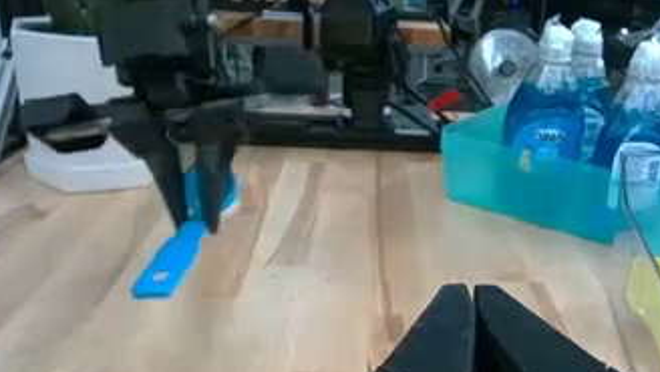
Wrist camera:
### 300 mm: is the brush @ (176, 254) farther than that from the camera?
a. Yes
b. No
a

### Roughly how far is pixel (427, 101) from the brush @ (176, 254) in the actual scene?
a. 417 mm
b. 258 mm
a

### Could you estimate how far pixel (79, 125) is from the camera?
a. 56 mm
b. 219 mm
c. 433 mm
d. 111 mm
c

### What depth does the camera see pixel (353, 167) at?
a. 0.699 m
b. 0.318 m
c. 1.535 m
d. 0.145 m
a

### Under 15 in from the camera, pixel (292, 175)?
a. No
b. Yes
a

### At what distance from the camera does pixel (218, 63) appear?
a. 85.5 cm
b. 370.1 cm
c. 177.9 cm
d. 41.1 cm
d

